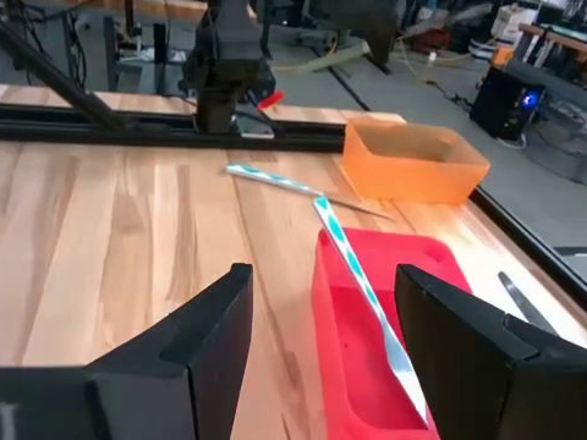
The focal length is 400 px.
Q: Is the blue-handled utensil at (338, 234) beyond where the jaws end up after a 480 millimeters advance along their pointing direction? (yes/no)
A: no
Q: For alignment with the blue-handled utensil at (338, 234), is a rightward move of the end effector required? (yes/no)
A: yes
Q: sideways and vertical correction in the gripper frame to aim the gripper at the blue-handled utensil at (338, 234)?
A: 26 millimeters right, 80 millimeters down
